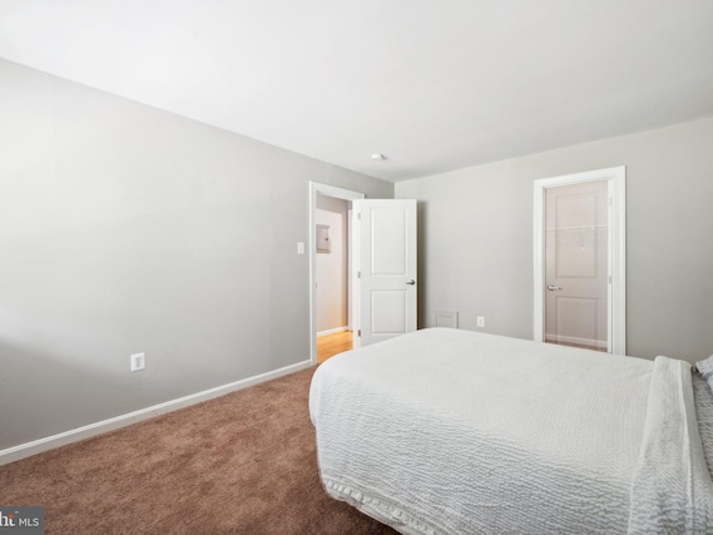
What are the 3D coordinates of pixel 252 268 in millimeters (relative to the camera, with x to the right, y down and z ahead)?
(-943, 12, 3004)

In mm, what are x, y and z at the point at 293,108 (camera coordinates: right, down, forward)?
(-461, -1174, 2439)

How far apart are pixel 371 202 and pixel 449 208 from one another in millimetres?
989

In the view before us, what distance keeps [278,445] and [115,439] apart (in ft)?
3.51

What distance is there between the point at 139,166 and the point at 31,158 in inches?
21.9

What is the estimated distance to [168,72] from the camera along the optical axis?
1.98 m

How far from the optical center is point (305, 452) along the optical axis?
76.2 inches

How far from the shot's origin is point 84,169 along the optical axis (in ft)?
6.98

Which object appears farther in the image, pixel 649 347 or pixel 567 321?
pixel 567 321

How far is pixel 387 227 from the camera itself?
13.3 feet

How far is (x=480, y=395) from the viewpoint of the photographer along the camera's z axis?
4.06ft

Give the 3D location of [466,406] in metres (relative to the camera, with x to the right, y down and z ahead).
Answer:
(0.38, 0.48, 1.14)

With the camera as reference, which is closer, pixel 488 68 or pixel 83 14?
pixel 83 14

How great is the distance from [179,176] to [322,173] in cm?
151

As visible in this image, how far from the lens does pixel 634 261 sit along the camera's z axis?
2.92 m

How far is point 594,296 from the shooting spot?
409cm

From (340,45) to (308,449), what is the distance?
2.28m

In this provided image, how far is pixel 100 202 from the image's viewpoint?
2.19m

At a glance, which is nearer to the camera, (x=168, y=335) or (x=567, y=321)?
(x=168, y=335)

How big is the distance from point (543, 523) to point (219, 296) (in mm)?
2559

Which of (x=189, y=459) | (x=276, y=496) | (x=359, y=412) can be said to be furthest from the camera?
(x=189, y=459)

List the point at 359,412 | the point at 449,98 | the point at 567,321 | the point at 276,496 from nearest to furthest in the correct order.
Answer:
the point at 359,412
the point at 276,496
the point at 449,98
the point at 567,321

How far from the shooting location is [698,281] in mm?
2662
